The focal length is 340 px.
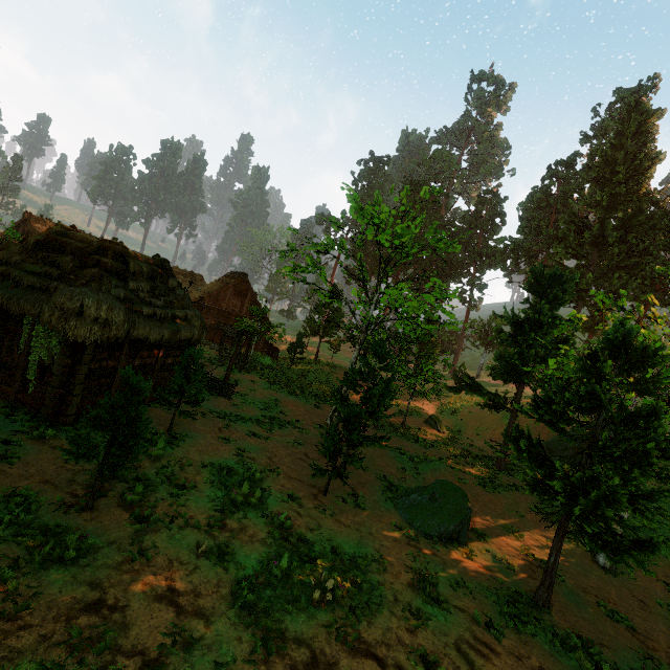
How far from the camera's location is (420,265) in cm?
5084

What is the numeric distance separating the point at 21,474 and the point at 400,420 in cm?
2285

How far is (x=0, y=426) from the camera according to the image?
10.3 meters

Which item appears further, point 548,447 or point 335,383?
point 335,383

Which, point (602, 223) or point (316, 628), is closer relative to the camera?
point (316, 628)

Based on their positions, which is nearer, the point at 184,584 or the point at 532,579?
the point at 184,584

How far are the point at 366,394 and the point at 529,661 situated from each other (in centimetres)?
957

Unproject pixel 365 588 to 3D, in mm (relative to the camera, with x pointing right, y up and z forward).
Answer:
(792, -6507, 8586)

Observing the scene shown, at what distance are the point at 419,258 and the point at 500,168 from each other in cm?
2951

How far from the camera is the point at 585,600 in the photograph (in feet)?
36.1

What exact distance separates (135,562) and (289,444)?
9.47m

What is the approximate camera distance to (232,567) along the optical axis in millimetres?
8070

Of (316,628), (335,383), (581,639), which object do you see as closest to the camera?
(316,628)

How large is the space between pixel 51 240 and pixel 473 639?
61.5 ft

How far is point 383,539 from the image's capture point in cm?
1108

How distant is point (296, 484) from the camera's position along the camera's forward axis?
12.9 m

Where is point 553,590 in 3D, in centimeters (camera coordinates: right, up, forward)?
(716, -839, 1098)

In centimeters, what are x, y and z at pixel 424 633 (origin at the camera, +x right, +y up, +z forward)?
(210, -701, 786)

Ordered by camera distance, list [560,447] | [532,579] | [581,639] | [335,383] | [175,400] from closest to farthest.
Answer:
1. [581,639]
2. [532,579]
3. [175,400]
4. [560,447]
5. [335,383]

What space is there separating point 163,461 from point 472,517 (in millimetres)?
12663

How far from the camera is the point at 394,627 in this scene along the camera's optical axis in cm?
778

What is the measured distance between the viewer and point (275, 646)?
654 cm

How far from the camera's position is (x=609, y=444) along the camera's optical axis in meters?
9.00
